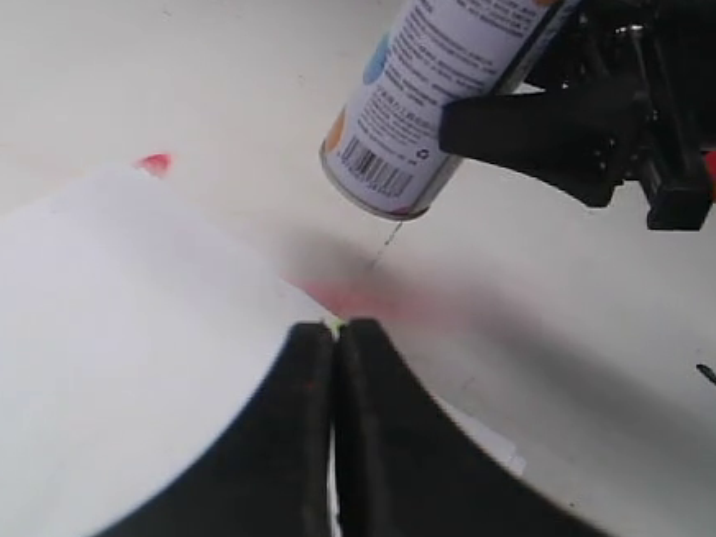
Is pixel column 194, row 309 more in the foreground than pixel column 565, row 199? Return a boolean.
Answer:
true
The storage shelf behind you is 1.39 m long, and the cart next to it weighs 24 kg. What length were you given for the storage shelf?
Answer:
1.39 m
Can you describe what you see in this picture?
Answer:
A black gripper at the upper right holds a printed can above a pale surface with red smudges and a white sheet of paper, while dark, blurry gripper fingers show at the bottom.
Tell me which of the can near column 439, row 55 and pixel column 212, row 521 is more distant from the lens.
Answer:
the can near column 439, row 55
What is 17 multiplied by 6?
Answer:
102
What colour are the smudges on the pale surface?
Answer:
The smudges are red.
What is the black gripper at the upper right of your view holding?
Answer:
It is holding a can with a printed label and a barcode.
